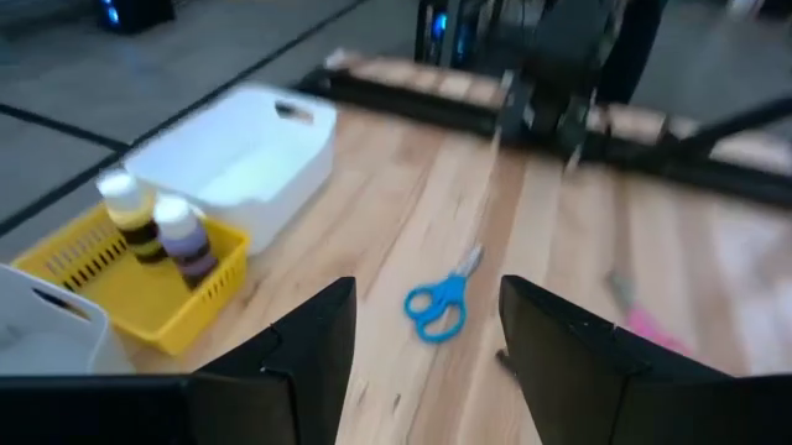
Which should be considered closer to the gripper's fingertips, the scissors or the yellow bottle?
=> The scissors
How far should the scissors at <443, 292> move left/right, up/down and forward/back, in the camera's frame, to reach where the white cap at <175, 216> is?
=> Left 210 mm, up 70 mm, back 81 mm
